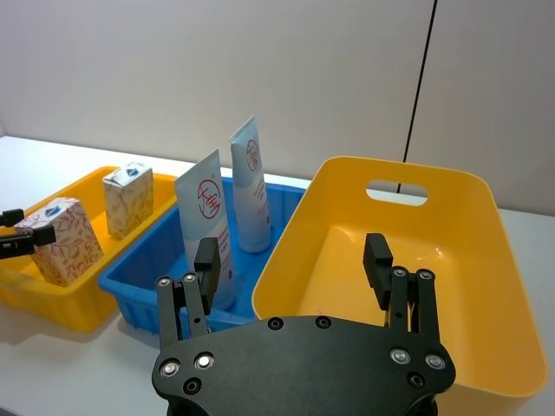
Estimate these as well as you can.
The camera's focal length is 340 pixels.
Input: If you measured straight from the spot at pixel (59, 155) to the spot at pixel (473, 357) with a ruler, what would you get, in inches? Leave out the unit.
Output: 32.5
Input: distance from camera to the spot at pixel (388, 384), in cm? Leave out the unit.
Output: 10.2
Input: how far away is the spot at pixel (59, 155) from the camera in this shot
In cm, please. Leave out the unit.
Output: 74.0
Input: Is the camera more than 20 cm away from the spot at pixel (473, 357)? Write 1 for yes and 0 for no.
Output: 1
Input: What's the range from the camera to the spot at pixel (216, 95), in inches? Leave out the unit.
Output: 24.5
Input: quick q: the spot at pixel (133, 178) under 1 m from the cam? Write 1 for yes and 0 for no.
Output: 1
